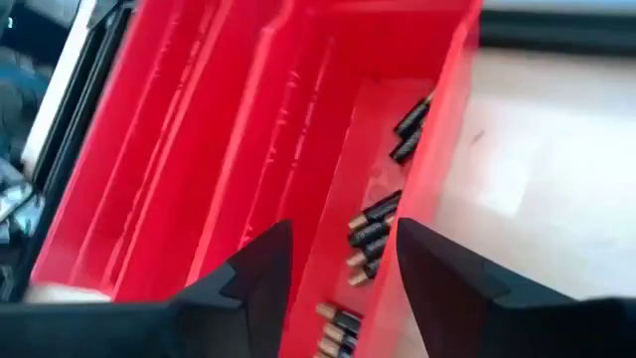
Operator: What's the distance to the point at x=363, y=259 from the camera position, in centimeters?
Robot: 21.6cm
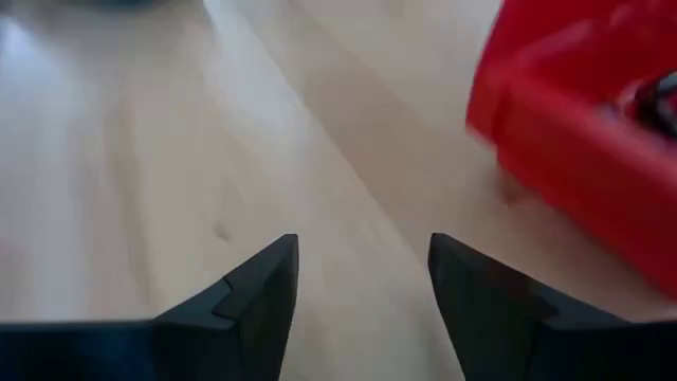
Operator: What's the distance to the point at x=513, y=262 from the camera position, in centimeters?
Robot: 12.8cm
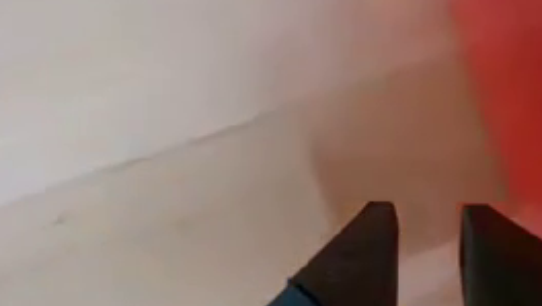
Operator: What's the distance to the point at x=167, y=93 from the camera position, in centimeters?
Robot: 17.2cm
